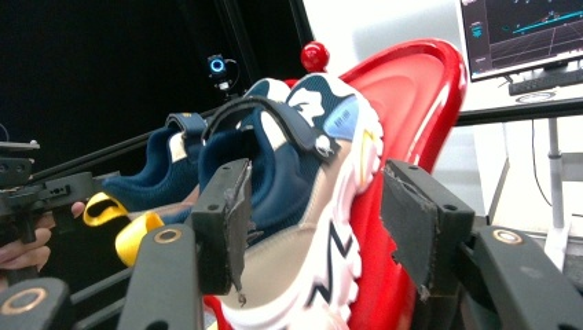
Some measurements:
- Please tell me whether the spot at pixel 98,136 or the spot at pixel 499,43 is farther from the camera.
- It's the spot at pixel 499,43.
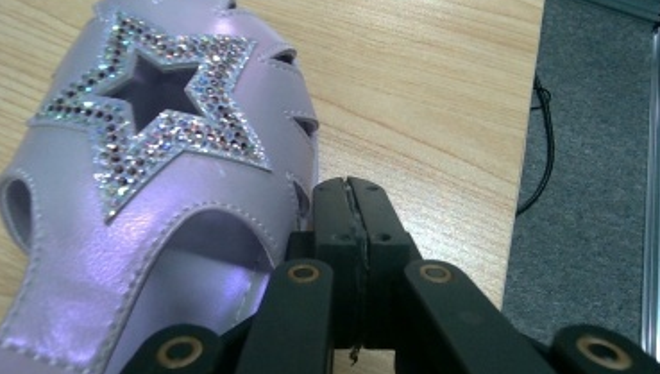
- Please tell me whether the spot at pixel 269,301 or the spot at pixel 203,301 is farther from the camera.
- It's the spot at pixel 203,301.
